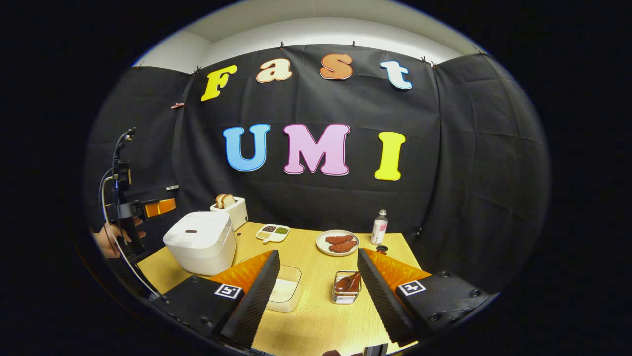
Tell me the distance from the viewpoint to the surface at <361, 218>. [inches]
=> It's 35.6in away.
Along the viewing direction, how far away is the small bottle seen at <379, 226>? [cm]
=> Roughly 63.3cm.
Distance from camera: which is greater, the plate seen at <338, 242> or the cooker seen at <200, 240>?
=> I think the plate.
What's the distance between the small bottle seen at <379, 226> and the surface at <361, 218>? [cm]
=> Roughly 27.4cm.
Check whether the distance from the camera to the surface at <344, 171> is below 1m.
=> yes
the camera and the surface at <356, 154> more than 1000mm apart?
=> no
